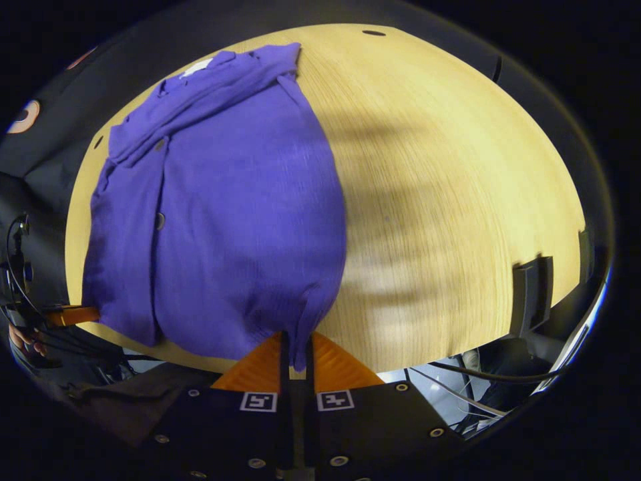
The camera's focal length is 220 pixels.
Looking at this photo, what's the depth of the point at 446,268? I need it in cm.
14.4 cm

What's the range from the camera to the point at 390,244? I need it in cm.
15.4 cm

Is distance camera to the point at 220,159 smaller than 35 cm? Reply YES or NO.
YES

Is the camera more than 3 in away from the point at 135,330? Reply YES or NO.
YES

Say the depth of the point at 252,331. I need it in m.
0.150 m

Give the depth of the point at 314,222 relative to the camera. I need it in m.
0.160 m

